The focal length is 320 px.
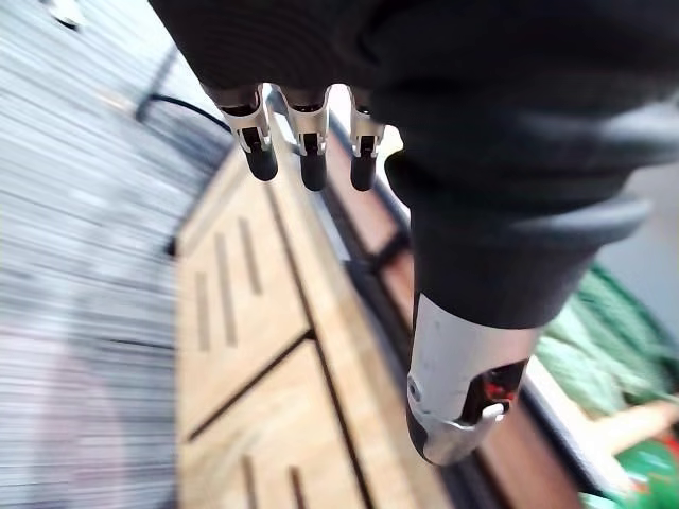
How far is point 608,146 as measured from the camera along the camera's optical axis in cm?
4.9

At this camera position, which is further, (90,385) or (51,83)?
(51,83)

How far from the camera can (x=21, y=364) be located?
578 millimetres

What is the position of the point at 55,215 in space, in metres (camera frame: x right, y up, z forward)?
(-0.710, 0.118, 0.778)

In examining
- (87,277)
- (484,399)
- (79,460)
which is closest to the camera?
(484,399)

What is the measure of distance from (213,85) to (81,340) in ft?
2.665

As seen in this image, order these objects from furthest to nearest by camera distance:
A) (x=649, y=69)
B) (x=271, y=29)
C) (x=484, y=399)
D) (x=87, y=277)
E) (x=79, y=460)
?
(x=87, y=277) → (x=79, y=460) → (x=484, y=399) → (x=271, y=29) → (x=649, y=69)

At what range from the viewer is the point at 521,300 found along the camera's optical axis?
6.9 centimetres

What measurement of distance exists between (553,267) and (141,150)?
4.310 ft

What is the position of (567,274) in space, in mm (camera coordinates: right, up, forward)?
(44, -2, 65)

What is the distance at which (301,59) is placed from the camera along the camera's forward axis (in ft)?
0.226

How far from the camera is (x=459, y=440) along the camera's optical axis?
0.345 feet

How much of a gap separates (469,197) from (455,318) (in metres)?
0.030

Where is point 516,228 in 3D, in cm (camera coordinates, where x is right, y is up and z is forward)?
(3.1, 0.7, 5.8)

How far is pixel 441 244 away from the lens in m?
0.068

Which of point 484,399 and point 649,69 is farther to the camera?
point 484,399

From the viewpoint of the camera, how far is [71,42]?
3.672 feet

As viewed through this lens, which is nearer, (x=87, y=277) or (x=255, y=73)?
(x=255, y=73)

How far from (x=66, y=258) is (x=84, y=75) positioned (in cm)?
74.9

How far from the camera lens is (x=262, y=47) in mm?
68

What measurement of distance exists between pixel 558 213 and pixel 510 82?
0.081 feet

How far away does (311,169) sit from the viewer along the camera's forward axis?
179 millimetres

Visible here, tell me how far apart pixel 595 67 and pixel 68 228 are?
1.034 m
